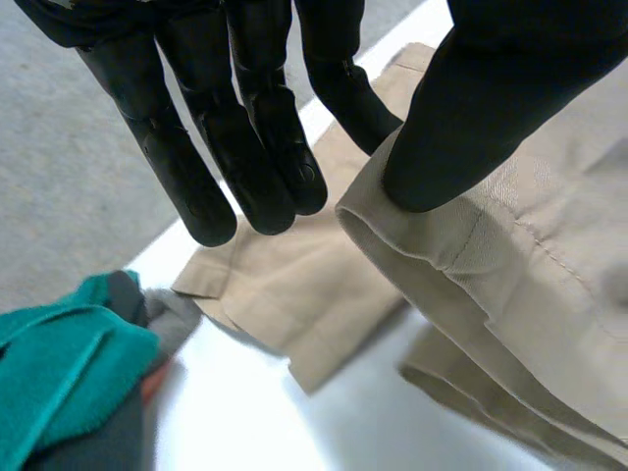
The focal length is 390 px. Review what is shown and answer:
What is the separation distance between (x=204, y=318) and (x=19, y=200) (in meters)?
0.418

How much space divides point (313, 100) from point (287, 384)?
647 millimetres

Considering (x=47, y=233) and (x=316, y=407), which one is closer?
(x=316, y=407)

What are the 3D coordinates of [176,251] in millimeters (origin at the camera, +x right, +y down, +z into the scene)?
(-216, 20, 599)

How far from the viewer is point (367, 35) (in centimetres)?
83.4

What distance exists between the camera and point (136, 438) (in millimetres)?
299

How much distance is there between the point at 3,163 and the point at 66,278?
0.201 meters

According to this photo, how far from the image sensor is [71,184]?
0.622 m

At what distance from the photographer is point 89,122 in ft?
2.014

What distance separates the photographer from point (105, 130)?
62.8 cm

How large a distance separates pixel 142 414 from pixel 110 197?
1.488 feet

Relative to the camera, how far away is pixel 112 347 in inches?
12.16

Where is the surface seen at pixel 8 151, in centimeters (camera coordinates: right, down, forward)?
(-45.8, -13.1, 57.0)

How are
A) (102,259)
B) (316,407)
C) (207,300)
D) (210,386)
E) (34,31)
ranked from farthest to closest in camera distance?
1. (102,259)
2. (34,31)
3. (207,300)
4. (210,386)
5. (316,407)

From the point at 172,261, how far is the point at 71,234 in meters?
0.206

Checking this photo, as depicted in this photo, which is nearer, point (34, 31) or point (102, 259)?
point (34, 31)

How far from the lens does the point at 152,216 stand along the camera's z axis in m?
0.697

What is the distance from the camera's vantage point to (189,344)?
0.381m

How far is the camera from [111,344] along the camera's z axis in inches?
12.17

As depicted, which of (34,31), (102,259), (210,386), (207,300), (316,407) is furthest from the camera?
(102,259)

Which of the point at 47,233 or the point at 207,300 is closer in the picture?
the point at 207,300

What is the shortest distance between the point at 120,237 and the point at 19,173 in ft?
0.572

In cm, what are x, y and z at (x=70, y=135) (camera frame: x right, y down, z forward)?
(-38.8, -16.3, 60.5)
